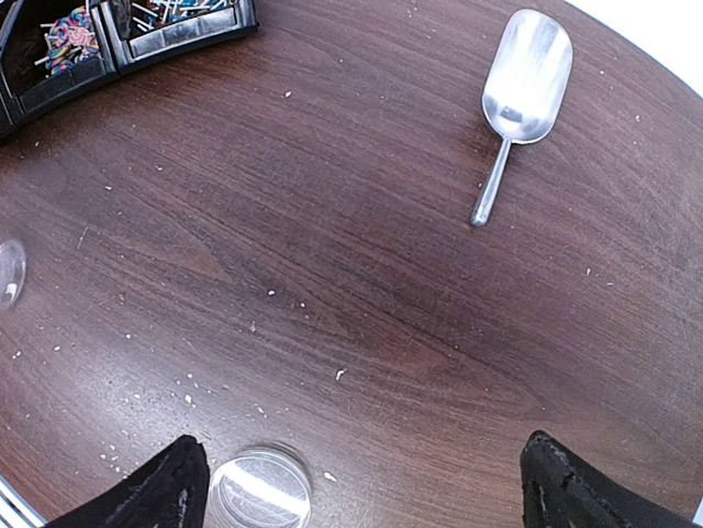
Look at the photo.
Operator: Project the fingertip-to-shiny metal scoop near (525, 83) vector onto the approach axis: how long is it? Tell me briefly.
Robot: 191 mm in the pointing direction.
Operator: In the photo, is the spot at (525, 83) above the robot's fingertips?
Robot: Yes.
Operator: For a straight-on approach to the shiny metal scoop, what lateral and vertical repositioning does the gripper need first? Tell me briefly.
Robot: It needs 115 mm to the right and 112 mm up.
